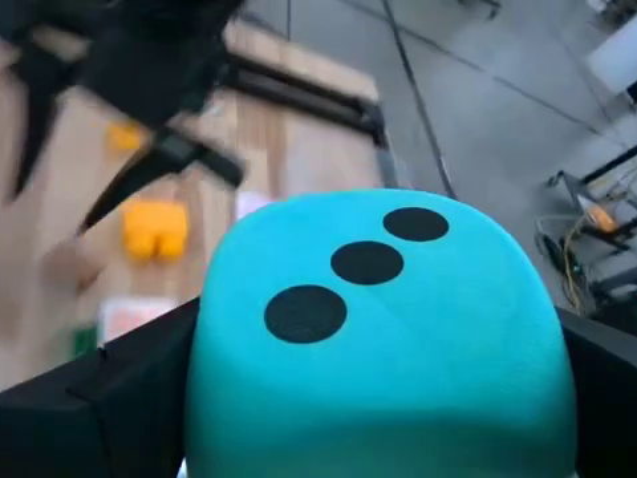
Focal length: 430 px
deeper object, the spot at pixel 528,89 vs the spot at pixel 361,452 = spot at pixel 528,89
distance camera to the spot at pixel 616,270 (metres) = 3.20
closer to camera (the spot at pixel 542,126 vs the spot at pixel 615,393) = spot at pixel 615,393
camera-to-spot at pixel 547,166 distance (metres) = 3.55
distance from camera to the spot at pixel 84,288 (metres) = 0.43
